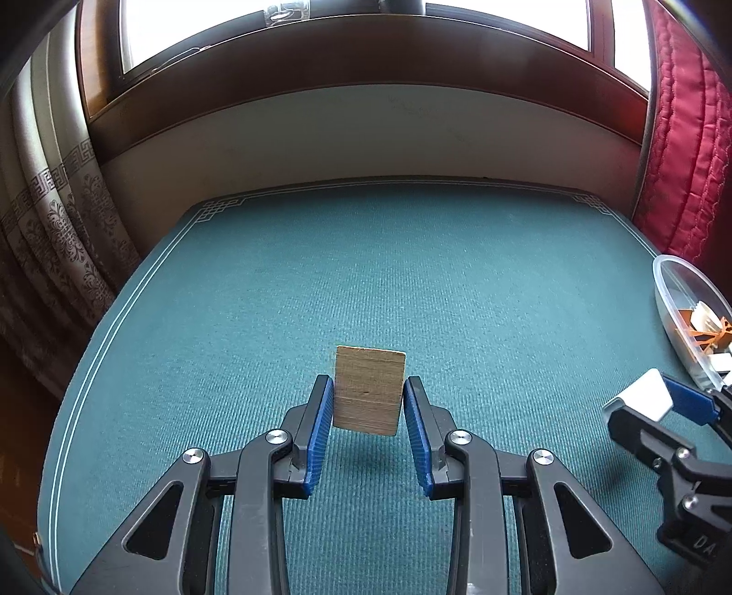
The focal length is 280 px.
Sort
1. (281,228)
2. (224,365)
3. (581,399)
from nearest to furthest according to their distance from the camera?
(581,399) < (224,365) < (281,228)

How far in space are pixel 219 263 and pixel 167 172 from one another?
0.295 metres

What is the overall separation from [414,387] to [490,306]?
0.127 meters

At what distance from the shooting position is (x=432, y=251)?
258mm

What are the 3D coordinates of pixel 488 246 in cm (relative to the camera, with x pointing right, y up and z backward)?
(12.4, 6.4, -26.1)

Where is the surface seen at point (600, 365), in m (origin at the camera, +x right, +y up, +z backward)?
(0.177, -0.042, -0.154)

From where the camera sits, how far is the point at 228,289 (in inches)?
9.36

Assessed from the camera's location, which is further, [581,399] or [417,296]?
[417,296]

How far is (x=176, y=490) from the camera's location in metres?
0.051

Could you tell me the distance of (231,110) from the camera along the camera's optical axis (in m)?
0.309

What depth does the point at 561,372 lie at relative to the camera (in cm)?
15.7

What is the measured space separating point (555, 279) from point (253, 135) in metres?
0.443

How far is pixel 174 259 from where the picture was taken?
288 millimetres

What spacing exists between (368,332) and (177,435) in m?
0.151

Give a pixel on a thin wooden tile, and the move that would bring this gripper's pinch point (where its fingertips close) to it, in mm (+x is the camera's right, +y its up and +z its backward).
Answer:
(369,396), offset (2, -2, 15)

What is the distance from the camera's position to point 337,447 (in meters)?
0.139

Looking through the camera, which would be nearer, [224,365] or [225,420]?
[225,420]

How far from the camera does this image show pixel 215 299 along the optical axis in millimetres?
229
